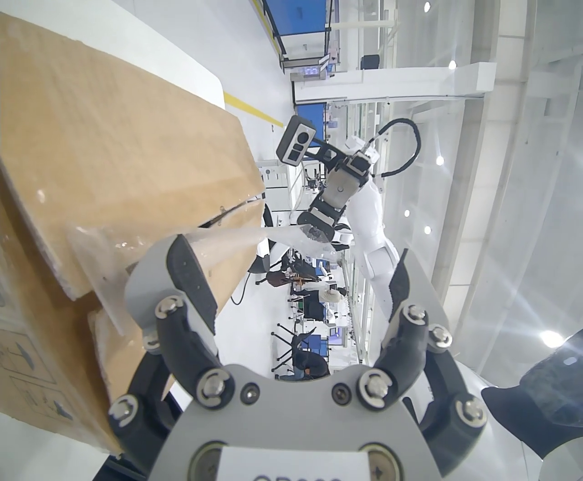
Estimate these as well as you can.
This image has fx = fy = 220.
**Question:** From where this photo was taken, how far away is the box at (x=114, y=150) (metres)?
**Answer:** 0.112 metres.

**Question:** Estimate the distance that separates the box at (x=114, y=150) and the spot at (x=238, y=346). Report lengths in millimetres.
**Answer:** 2733 millimetres.

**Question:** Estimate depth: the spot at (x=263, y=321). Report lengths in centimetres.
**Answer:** 335.2 centimetres.

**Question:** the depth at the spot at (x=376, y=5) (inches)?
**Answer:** 171.1 inches.

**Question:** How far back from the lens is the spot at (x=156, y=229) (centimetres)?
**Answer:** 12.8 centimetres.

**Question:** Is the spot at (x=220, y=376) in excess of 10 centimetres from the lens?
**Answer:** No.

